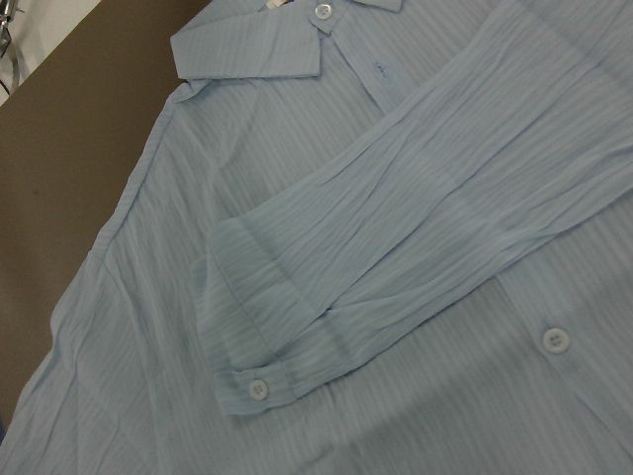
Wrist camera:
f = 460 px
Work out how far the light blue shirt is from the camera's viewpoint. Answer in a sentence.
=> The depth of the light blue shirt is 278 mm.
